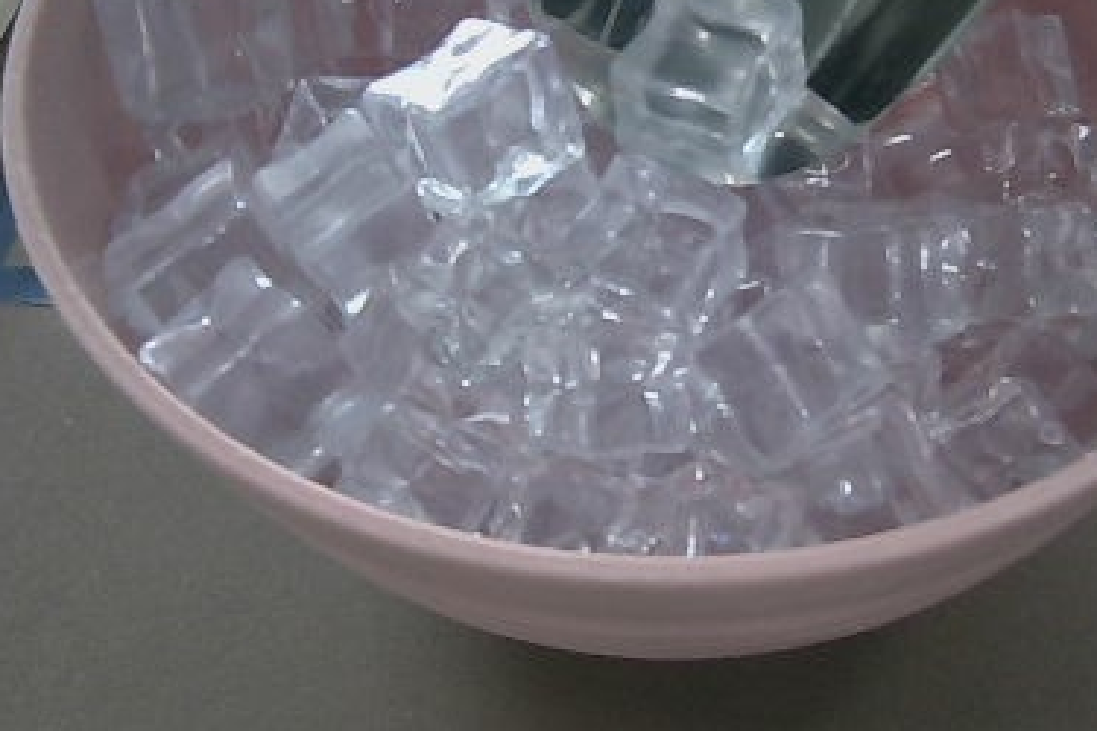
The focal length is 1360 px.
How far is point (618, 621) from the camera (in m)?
0.168
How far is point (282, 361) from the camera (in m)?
0.189
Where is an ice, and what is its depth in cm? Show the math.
Location: (487, 115)
Opposite edges: (416, 162), (557, 67)
Apparent span = √((557 − 416)² + (162 − 67)²) = 170 px
Physical span ≈ 2.7 cm
Depth = focal length × physical span / apparent span = 1360 × 2.7 / 170 = 21.6 cm
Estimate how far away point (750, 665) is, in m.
0.245
